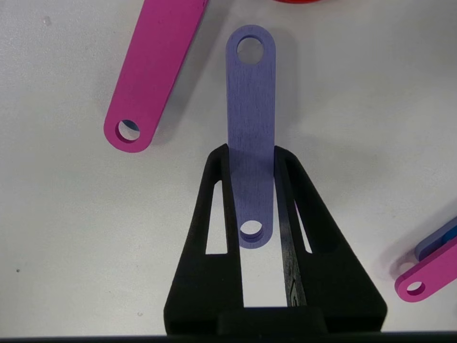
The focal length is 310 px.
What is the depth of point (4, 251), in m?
0.16
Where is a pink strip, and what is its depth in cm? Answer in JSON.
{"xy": [170, 17], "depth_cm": 11.0}
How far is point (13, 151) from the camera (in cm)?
13.7
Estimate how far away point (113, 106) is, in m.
0.12
